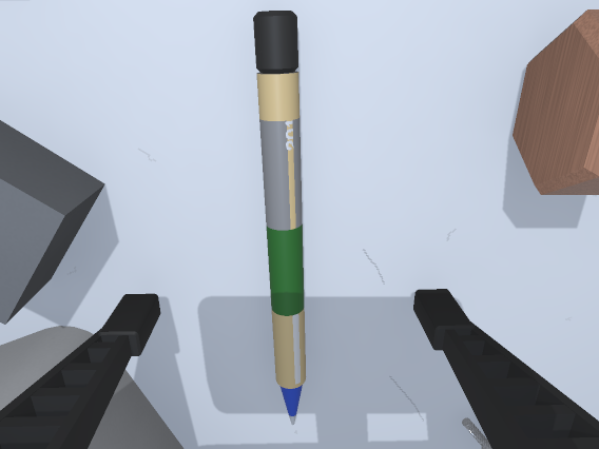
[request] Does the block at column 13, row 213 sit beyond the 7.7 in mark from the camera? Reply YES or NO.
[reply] NO
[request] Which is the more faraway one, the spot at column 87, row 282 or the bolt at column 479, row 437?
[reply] The bolt at column 479, row 437
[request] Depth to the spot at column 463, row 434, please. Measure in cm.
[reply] Approx. 14.5 cm
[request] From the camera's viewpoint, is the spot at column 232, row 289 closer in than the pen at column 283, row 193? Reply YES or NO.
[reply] NO
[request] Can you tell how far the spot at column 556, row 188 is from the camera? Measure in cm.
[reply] Approx. 8.8 cm
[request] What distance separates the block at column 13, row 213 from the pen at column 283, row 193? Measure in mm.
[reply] Approx. 57 mm
